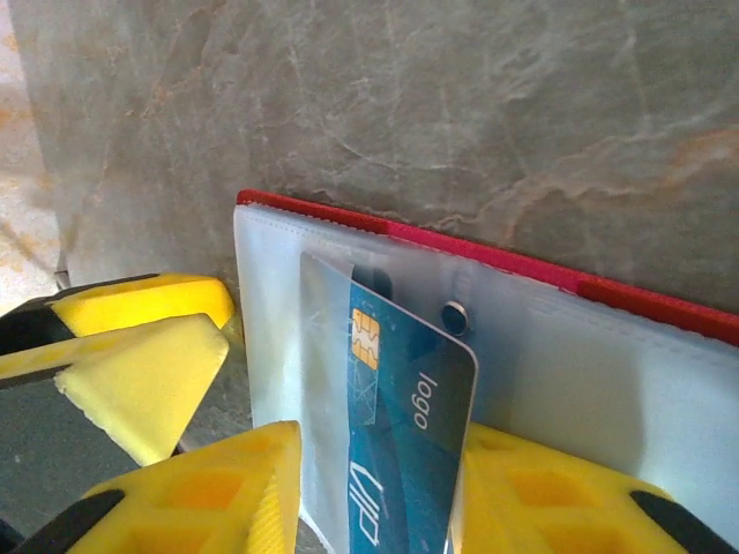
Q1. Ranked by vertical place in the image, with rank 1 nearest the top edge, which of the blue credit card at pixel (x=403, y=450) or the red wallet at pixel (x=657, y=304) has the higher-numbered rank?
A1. The blue credit card

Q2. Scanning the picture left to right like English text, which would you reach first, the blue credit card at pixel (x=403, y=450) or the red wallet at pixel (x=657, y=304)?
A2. The blue credit card

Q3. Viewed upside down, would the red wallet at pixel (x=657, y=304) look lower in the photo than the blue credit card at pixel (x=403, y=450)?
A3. Yes

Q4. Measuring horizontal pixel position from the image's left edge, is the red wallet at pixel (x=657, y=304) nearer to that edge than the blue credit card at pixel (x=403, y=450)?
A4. No

